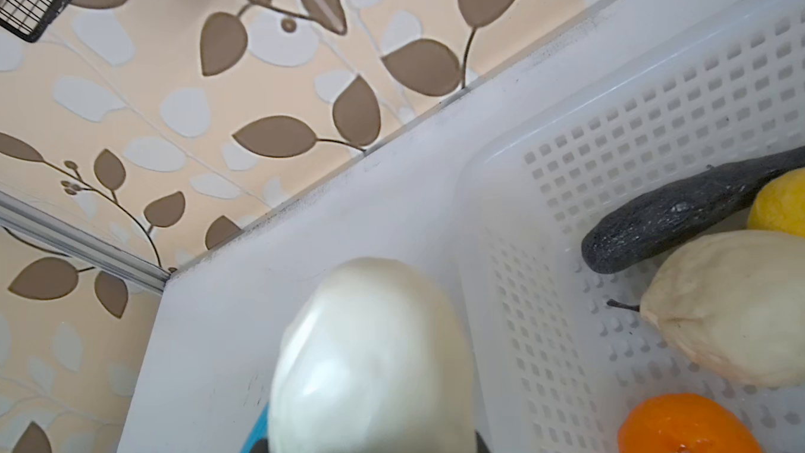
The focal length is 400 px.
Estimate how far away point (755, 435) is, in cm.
21.0
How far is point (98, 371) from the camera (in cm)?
68.9
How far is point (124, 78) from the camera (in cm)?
49.8
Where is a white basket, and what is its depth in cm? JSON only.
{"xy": [799, 69], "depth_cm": 22.3}
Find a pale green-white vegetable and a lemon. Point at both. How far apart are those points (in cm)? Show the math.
Pale green-white vegetable: pixel (371, 434), depth: about 7.0 cm
Lemon: pixel (792, 208), depth: about 20.5 cm
Difference across the image: about 22.3 cm
Depth difference = 20.5 - 7.0 = 13.5 cm
Total distance = sqrt(difference across the image^2 + depth difference^2) = sqrt(22.3^2 + 13.5^2) = 26.1 cm
